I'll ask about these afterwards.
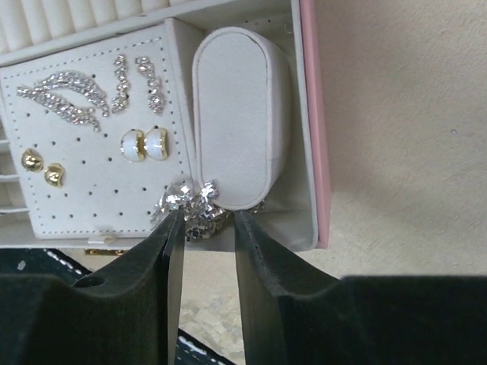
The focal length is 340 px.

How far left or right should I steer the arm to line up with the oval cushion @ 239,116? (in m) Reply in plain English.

0.012 m to the right.

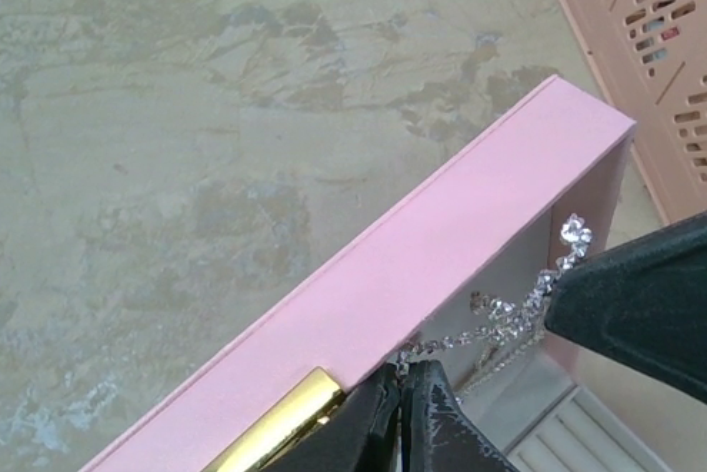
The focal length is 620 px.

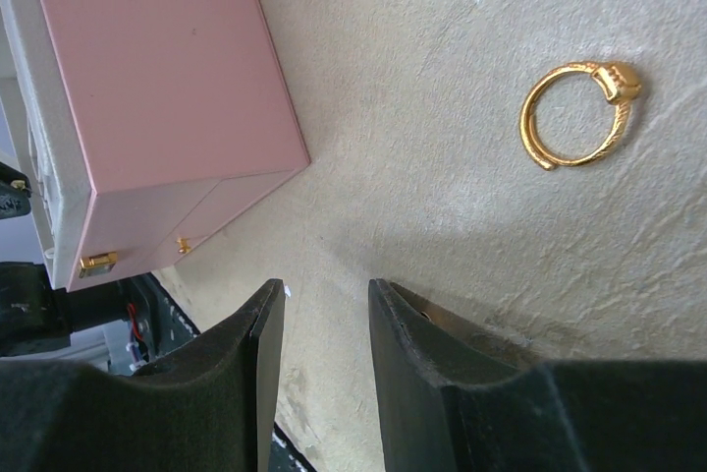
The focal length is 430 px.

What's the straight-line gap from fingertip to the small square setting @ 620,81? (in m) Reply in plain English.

0.101 m away.

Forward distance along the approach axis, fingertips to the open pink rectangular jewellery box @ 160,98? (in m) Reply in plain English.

Something like 0.042 m.

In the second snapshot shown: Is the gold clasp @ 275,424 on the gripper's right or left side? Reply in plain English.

Left.

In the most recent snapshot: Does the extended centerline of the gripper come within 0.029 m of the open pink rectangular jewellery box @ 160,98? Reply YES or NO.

NO

